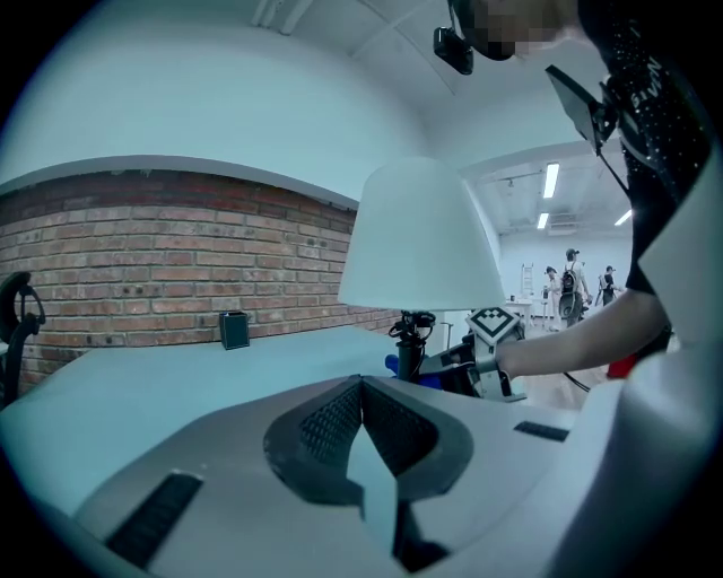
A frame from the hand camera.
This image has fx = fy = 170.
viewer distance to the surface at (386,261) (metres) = 0.154
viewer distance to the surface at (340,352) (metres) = 0.566
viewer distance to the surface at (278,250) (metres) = 0.724
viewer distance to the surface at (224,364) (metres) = 0.400
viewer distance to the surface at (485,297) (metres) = 0.135
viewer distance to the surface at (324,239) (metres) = 0.878
